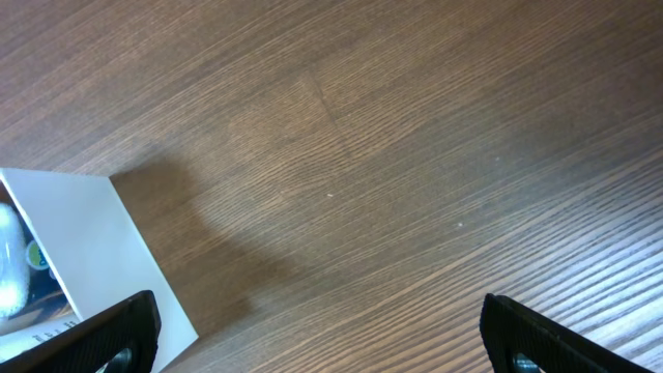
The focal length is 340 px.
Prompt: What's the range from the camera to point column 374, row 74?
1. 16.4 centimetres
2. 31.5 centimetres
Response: 2

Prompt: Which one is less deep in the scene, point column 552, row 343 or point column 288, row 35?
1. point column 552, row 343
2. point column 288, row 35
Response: 1

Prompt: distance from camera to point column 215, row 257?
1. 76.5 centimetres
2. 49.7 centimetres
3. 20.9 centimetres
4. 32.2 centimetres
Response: 4

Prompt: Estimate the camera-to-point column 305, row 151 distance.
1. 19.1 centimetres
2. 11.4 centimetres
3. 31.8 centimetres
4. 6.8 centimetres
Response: 3

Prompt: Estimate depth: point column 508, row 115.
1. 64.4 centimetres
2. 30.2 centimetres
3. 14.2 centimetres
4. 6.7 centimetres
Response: 2

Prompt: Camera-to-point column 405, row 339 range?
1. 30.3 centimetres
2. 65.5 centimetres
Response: 1

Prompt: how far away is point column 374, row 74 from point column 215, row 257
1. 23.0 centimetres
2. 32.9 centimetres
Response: 1

